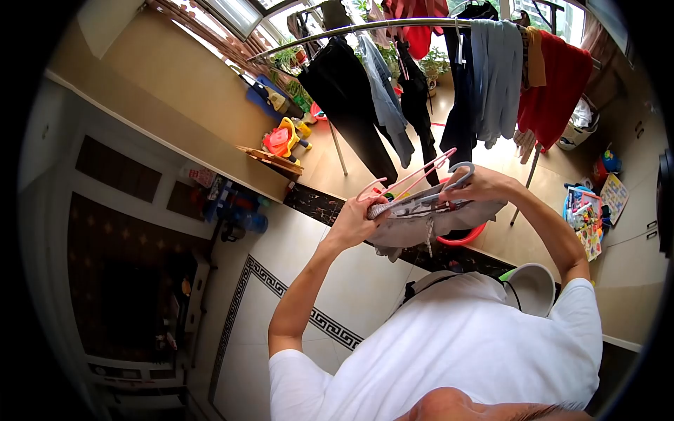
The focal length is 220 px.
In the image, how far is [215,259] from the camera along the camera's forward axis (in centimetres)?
241.8

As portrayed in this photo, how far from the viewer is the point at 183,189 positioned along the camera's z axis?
2020 millimetres

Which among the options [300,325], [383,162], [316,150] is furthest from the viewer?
[316,150]

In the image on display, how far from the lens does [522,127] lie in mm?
530

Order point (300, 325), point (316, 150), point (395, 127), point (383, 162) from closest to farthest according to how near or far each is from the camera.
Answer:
1. point (300, 325)
2. point (395, 127)
3. point (383, 162)
4. point (316, 150)

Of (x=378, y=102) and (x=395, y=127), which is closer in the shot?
(x=378, y=102)

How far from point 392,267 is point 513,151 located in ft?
4.600

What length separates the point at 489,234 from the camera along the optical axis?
122.2 cm

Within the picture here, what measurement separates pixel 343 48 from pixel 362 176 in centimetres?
127.8

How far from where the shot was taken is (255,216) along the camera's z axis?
2.128 metres

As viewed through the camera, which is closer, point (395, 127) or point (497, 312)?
point (497, 312)

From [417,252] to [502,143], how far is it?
4.013ft

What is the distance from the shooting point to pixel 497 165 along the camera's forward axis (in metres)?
1.265

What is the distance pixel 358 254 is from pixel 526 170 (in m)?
1.524

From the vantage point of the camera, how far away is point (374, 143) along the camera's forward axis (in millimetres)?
1165

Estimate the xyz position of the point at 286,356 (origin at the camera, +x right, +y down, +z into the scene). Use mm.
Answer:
(-96, 246, 275)

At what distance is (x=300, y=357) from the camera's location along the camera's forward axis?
28.4 cm

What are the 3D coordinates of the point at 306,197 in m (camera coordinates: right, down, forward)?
(-0.375, -0.063, 2.034)

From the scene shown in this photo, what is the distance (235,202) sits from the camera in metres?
2.142

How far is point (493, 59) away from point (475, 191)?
399 millimetres

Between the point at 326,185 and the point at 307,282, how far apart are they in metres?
1.643

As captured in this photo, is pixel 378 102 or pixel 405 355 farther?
pixel 378 102

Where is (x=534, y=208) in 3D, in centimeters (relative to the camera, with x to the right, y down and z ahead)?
(29.6, 0.7, 24.1)
